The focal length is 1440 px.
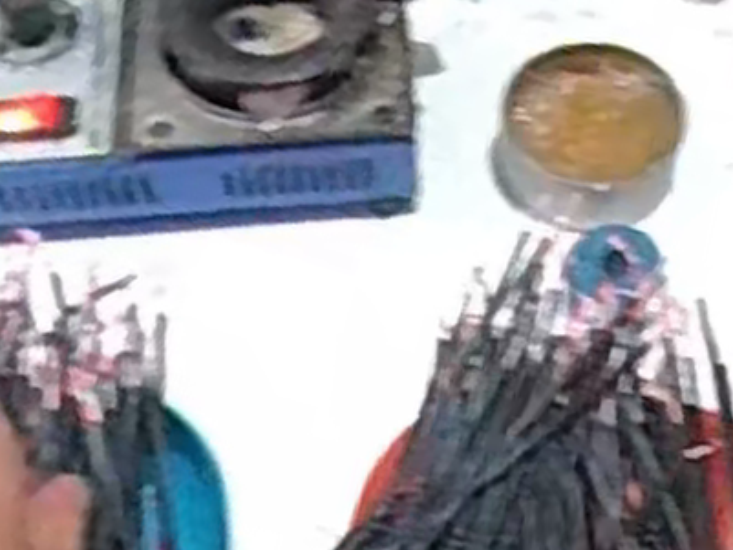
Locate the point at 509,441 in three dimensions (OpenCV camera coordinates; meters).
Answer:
(0.039, 0.046, 0.398)

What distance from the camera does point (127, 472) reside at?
1.380 feet

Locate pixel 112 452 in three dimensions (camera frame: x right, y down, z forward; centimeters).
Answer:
(-6.9, 4.9, 42.0)

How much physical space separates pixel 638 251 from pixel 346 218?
109mm

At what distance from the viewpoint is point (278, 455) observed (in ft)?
1.434

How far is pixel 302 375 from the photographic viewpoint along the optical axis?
1.482ft

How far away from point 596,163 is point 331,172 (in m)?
0.088

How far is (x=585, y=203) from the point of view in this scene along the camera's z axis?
475 mm

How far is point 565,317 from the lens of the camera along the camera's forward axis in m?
0.414

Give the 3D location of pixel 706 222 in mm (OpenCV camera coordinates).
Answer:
(116, -18, 485)

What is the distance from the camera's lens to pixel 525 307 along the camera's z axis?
1.370ft

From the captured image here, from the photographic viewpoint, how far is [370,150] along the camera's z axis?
47.4 cm

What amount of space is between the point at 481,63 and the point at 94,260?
164mm

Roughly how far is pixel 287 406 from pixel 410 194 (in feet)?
0.286

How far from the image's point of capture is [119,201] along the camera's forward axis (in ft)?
1.554

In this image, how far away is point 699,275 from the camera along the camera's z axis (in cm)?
47.7
